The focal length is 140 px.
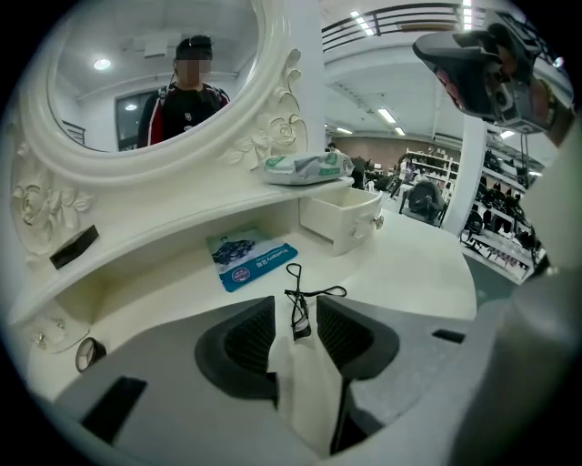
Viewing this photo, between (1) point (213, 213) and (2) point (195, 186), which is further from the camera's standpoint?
(2) point (195, 186)

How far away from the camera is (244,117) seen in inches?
7.72

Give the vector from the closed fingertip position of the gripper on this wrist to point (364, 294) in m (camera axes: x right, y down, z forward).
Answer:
(0.073, 0.019, 0.028)

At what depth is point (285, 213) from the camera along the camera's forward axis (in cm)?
25.8

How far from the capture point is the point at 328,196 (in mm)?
267

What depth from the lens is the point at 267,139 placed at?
247 millimetres

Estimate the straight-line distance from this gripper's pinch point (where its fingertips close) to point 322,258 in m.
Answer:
0.092

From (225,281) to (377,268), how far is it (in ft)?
0.670

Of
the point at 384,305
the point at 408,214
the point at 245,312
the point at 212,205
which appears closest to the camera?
the point at 245,312

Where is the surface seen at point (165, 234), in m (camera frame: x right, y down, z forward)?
(-0.130, 0.004, 0.112)

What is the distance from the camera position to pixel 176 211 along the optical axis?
13.7cm

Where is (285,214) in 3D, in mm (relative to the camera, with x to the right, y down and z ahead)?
(-14, -31, 258)

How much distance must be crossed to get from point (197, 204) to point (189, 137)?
115 millimetres

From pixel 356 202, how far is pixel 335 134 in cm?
491.4

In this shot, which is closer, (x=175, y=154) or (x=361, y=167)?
(x=175, y=154)

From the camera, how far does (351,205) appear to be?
0.994 feet

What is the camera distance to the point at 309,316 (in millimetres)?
120

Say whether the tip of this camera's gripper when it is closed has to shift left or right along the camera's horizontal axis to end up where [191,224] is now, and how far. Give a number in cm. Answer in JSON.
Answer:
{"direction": "left", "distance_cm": 11.6}

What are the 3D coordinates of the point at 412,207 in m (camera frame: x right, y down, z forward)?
(1.274, -0.243, 1.179)

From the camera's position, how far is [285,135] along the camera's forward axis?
251mm

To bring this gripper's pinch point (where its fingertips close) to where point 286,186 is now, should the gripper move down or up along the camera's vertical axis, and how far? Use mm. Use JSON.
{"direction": "up", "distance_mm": 124}

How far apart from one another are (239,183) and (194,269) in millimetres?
170

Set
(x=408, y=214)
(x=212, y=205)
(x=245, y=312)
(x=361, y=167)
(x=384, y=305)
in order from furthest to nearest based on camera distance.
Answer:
(x=361, y=167), (x=408, y=214), (x=212, y=205), (x=384, y=305), (x=245, y=312)

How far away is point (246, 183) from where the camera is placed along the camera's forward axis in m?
0.250

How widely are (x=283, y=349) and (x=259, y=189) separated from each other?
200 millimetres

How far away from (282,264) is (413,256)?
21.6cm

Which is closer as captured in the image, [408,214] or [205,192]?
[205,192]
